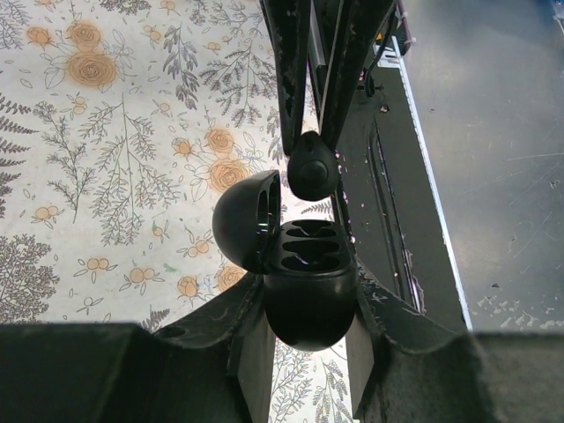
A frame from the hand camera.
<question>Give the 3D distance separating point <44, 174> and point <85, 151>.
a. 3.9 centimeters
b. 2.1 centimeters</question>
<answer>a.</answer>
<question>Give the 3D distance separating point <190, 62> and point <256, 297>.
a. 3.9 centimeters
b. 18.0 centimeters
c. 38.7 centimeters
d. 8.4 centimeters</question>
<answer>c.</answer>
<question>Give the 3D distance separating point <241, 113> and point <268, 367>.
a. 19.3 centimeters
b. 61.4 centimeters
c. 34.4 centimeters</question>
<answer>c.</answer>
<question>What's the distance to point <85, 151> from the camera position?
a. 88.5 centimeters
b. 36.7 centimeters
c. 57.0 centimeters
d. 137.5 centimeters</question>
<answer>b.</answer>
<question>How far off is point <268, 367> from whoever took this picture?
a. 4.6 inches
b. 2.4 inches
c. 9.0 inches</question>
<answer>a.</answer>
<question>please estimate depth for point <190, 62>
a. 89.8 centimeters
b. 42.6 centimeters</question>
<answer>b.</answer>
